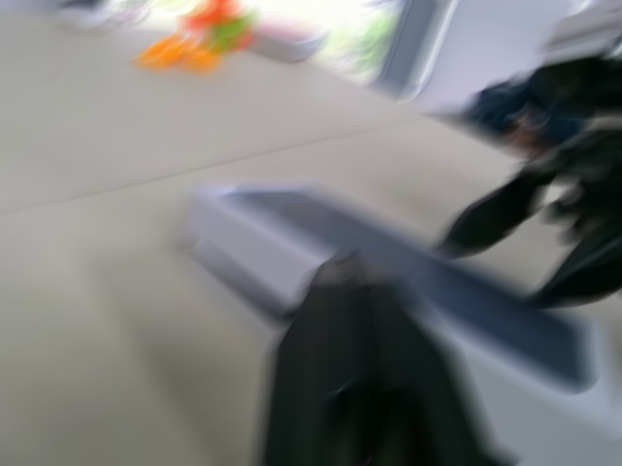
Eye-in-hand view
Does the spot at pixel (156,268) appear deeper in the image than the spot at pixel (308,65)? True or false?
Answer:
False.
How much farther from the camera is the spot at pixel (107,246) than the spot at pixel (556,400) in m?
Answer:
0.063 meters.
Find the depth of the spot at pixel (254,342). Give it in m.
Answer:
0.150 meters.
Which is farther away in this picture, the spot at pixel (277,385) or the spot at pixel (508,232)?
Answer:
The spot at pixel (508,232).
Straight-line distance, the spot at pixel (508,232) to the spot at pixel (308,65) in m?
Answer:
0.478 meters.
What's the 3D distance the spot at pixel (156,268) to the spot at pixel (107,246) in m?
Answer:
0.025 meters.
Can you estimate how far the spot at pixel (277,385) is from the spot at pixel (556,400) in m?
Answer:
0.085 meters.
